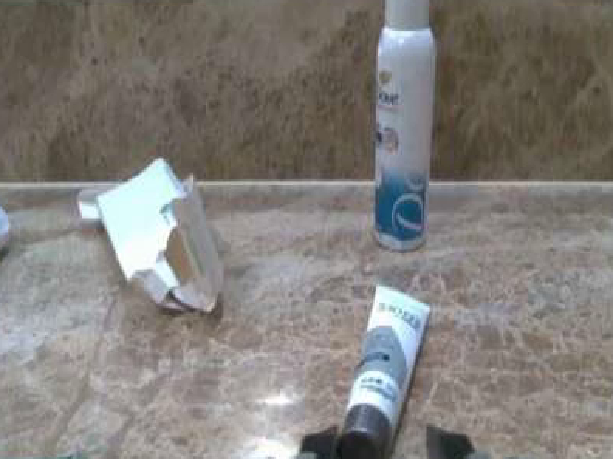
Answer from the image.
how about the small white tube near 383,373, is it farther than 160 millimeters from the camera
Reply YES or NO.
YES

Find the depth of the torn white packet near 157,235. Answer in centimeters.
That's 32.2 centimeters.

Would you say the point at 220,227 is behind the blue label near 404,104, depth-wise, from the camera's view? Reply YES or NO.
YES

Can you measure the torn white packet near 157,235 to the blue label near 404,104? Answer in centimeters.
I'd say 16.7 centimeters.

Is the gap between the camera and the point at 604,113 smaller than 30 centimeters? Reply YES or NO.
NO

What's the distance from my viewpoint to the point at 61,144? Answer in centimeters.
Looks like 49.2 centimeters.

